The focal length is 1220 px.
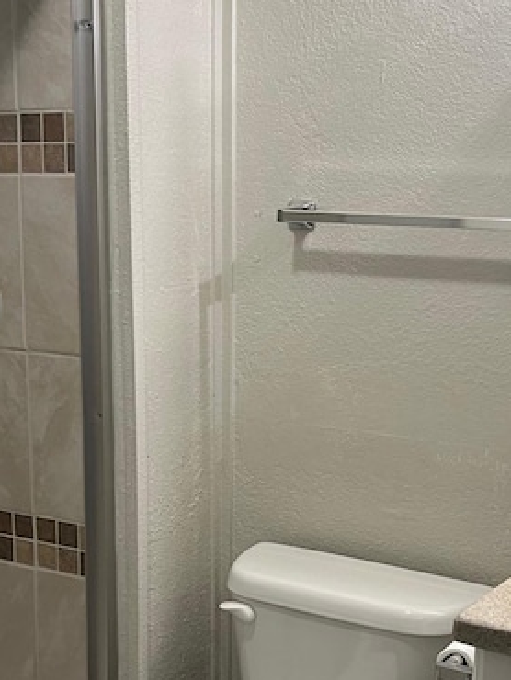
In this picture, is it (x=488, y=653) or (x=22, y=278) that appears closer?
(x=488, y=653)

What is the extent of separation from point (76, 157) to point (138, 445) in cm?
49

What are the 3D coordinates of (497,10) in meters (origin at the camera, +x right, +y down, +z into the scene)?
(0.37, -0.50, 1.93)

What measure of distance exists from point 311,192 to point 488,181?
12.7 inches

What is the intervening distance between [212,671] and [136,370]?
2.10 ft

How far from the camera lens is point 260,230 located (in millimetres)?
2193

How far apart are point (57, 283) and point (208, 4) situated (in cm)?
55

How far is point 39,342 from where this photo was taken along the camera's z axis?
217 cm

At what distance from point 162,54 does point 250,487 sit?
783mm

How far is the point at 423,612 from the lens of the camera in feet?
6.11

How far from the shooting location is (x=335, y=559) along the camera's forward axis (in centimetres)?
207

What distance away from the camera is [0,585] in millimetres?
2281

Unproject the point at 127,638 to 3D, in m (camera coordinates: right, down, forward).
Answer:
(-0.23, 0.53, 2.15)

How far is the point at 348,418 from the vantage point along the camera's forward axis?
6.99 ft

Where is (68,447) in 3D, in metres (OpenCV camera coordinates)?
(-0.33, 0.19, 2.15)

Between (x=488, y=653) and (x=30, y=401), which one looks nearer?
(x=488, y=653)

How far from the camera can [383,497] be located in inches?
83.0

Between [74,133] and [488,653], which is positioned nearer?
[488,653]

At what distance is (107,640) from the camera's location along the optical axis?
7.10 feet

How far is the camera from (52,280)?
2140 mm

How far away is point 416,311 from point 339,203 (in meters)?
0.23
